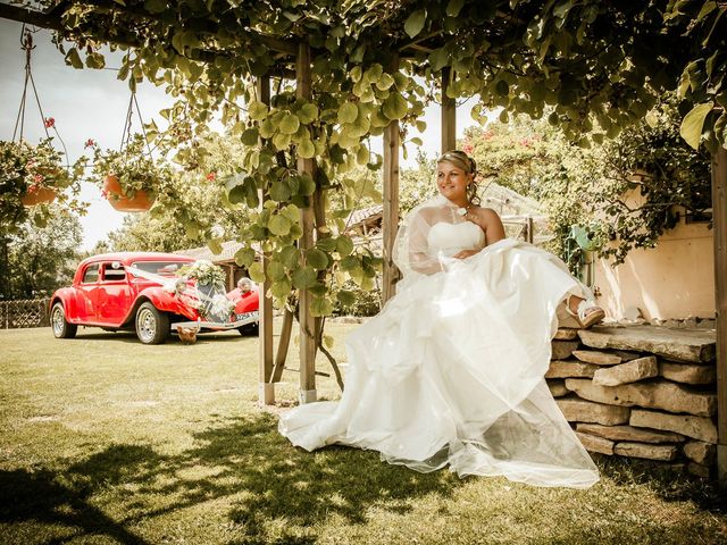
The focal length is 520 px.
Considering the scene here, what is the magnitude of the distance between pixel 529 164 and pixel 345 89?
11.2 m

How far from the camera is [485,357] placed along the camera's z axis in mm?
2648

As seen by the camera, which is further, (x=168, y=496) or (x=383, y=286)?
(x=383, y=286)

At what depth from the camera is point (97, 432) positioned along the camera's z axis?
3.48 m

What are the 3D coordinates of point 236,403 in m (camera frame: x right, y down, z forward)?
(-1.04, 1.08, 4.29)

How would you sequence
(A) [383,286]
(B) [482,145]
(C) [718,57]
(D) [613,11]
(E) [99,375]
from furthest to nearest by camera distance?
(B) [482,145], (E) [99,375], (A) [383,286], (D) [613,11], (C) [718,57]

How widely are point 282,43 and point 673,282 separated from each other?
25.1 feet

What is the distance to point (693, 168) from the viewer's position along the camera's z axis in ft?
23.9

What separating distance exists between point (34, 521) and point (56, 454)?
0.97 metres

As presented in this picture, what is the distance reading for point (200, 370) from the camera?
19.6ft

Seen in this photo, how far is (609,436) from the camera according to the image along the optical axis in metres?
2.77

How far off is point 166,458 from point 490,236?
7.91ft

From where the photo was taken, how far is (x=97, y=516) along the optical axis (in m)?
2.18

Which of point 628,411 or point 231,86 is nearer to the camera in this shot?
point 628,411

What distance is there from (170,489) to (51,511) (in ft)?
1.58

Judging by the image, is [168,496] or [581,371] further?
[581,371]

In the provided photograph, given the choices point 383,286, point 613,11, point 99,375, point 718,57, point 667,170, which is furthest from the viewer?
point 667,170

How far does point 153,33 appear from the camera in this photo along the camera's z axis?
3057mm

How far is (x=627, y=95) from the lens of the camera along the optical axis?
3172 millimetres

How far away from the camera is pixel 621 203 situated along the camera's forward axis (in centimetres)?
843

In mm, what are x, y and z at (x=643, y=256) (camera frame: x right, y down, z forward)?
(4689, -276, 8750)

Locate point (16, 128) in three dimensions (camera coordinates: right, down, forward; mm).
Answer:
(-2135, -884, 3215)

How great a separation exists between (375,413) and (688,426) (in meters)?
1.59
